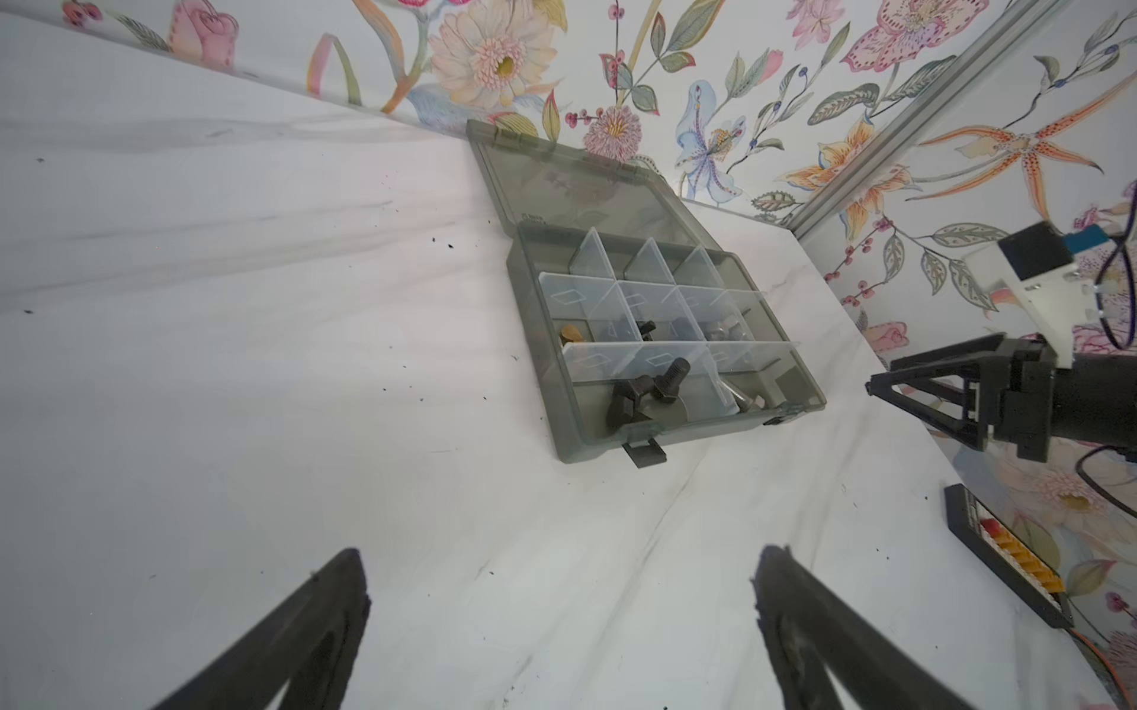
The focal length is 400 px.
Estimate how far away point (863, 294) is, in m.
0.712
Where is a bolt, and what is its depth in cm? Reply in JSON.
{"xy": [665, 390], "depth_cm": 36.6}
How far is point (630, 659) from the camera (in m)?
0.246
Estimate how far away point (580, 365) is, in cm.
31.1
